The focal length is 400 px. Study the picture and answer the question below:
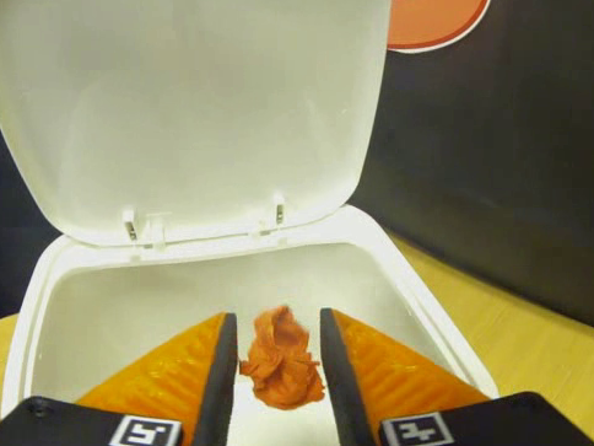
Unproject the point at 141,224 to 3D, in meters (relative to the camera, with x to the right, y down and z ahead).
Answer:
(-0.093, 0.004, 0.225)

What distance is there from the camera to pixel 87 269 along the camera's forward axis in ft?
0.713

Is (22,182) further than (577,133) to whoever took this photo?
Yes

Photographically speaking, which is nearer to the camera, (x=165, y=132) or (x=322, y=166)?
(x=165, y=132)

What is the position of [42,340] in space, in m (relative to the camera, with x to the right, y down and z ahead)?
(-0.136, 0.082, 0.174)

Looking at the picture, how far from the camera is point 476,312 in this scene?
0.490m

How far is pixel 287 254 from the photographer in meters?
0.258

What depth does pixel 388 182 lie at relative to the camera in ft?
1.666

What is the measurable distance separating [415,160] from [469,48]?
169 mm

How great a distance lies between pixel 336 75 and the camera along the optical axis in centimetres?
18.7

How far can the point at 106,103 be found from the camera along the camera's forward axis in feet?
0.535

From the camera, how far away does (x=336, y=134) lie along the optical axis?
21.7 cm

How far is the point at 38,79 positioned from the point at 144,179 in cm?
8.5

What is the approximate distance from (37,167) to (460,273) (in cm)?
54.9

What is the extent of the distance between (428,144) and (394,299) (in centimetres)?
27.6

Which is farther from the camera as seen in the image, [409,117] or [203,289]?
[409,117]

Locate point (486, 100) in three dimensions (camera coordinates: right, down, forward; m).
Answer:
(0.199, -0.134, 0.352)

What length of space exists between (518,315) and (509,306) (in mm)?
21

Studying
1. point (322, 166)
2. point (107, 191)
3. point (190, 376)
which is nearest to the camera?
point (190, 376)

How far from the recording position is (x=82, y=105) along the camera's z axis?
15.9 cm

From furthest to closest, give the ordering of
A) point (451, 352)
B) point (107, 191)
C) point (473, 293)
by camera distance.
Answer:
point (473, 293)
point (107, 191)
point (451, 352)

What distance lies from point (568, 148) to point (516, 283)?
0.239 metres

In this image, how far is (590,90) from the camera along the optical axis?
0.276 meters
